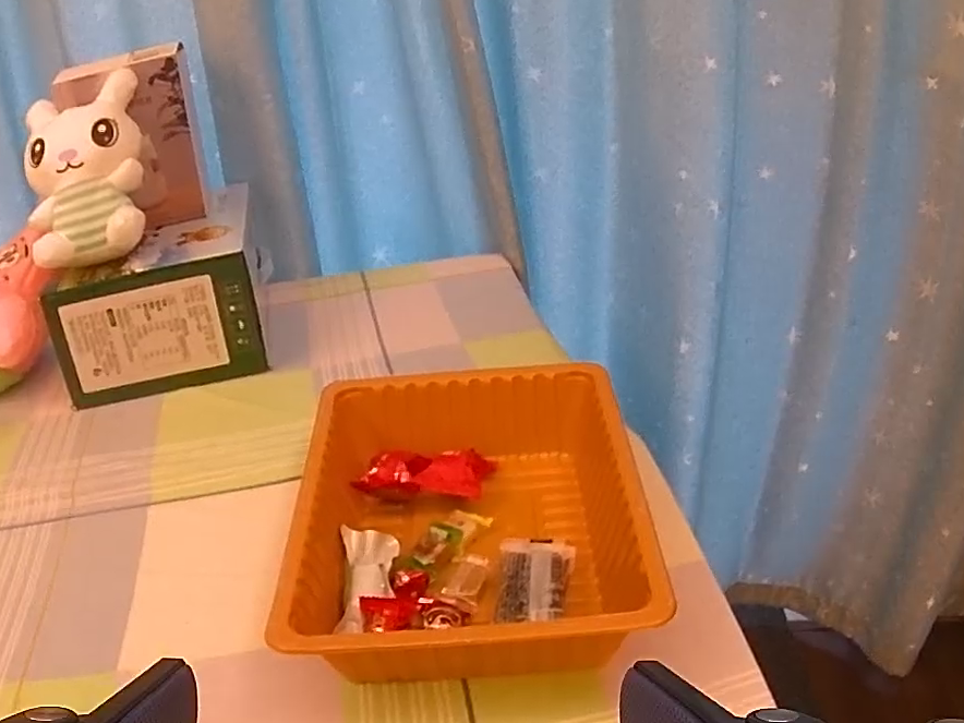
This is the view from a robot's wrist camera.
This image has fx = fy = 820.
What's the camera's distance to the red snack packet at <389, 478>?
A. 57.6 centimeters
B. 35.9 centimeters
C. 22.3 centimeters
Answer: A.
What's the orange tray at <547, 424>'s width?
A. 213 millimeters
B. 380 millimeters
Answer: A.
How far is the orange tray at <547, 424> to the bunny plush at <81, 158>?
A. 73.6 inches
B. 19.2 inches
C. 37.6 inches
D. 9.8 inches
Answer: B.
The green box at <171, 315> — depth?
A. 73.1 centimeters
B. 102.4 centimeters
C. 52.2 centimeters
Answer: A.
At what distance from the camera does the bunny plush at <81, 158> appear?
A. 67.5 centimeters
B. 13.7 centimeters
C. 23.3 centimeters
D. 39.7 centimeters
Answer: A.
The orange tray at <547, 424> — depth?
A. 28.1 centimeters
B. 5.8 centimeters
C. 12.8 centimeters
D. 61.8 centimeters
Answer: D.
